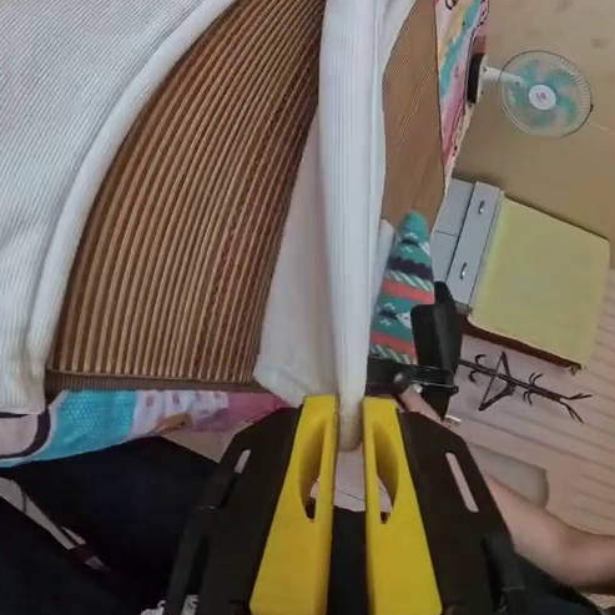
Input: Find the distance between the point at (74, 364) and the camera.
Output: 17.6 cm
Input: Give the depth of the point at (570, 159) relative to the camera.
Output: 159.5 cm
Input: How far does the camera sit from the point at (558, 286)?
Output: 203.5 cm
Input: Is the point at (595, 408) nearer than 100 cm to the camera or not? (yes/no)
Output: No
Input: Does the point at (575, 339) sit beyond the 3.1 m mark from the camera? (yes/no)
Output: No
